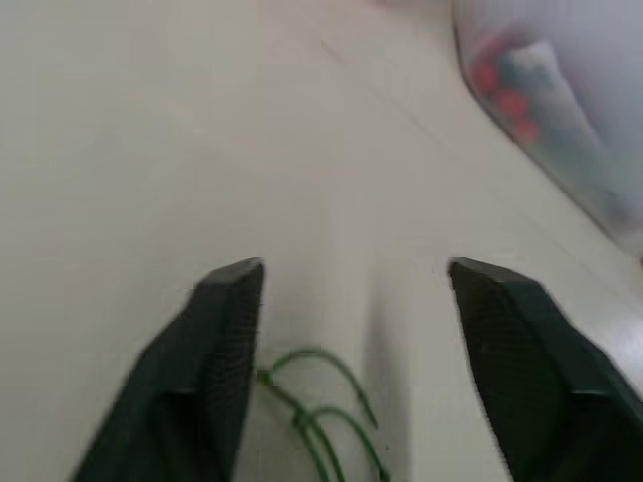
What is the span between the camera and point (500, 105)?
1.163ft

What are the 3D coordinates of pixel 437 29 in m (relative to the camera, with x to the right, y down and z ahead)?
(0.110, -0.203, 0.378)

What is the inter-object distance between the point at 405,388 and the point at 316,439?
3.8 cm

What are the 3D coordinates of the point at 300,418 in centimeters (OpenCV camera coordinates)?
(-0.6, 4.6, 10.3)

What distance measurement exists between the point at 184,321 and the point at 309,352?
5.4cm

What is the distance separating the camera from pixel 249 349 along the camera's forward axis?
86mm

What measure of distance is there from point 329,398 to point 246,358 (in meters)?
0.040

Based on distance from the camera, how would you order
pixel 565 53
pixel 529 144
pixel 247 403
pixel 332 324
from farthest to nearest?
pixel 529 144
pixel 565 53
pixel 332 324
pixel 247 403

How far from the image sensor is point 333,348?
12.0 centimetres

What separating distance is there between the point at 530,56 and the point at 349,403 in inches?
13.03

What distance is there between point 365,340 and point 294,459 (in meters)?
0.044

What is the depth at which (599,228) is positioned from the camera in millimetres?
435

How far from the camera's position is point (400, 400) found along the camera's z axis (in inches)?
4.93

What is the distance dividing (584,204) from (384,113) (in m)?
0.319

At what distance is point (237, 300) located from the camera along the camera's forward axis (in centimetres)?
7.3

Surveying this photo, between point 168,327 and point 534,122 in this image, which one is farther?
point 534,122

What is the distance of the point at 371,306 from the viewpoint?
13.8 cm

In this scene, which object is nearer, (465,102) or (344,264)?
(344,264)

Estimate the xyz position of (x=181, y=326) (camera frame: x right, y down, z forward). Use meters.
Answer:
(-0.024, 0.014, 0.066)

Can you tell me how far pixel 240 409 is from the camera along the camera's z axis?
79 mm

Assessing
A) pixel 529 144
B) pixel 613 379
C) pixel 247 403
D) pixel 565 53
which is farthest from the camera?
pixel 529 144

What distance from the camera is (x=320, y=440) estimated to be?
4.09 inches
